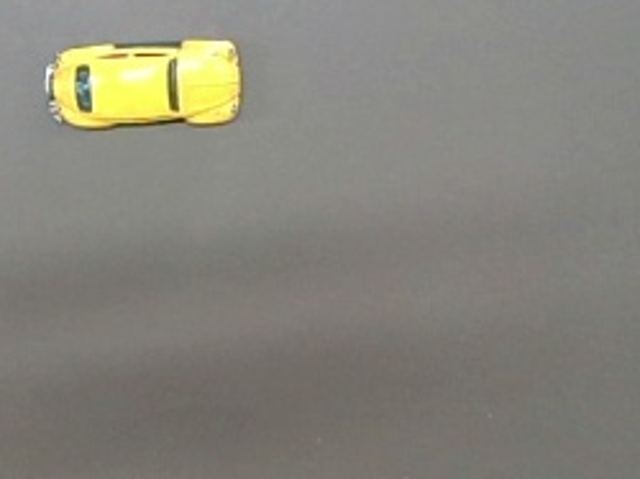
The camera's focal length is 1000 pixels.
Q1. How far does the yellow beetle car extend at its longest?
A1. 4.3 inches

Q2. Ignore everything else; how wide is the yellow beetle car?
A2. 1.8 inches

